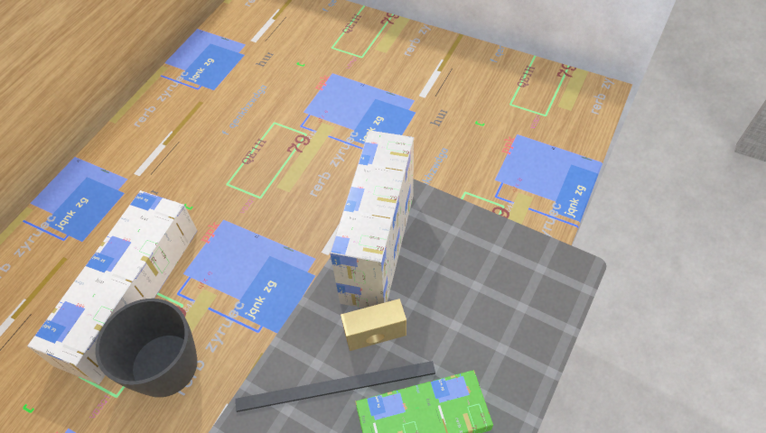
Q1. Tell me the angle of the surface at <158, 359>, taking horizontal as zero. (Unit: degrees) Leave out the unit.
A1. 0

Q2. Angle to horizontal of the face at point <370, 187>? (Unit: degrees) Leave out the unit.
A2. 0

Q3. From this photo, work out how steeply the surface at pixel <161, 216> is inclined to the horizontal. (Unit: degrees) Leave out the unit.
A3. 0

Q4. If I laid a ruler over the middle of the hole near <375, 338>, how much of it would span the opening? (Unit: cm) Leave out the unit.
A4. 2.0

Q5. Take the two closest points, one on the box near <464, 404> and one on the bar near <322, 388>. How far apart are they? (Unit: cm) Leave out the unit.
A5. 1.2

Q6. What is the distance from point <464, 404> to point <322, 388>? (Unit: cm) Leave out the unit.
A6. 14.7

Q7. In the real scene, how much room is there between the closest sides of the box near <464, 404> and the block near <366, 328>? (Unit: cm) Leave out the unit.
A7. 6.0

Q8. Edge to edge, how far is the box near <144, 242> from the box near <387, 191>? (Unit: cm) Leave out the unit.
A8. 19.7

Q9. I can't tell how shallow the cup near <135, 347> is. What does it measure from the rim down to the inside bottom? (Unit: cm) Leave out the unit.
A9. 6.5

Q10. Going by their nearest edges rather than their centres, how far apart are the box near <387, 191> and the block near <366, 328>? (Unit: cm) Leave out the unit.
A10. 0.8

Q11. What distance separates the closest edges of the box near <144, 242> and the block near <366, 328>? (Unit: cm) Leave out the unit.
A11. 21.9

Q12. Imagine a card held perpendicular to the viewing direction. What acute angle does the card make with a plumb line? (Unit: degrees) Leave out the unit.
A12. 56

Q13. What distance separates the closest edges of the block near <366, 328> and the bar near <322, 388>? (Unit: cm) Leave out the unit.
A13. 2.9

